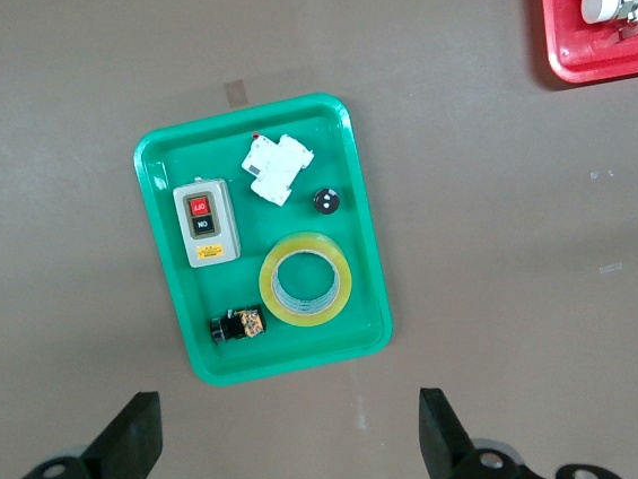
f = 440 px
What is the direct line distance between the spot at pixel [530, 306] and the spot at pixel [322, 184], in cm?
I'd say 32.3cm.
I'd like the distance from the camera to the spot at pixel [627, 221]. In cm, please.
Its depth is about 56.7cm.
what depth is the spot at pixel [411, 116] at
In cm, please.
Roughly 53.9cm.
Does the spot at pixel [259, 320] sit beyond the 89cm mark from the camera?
nope
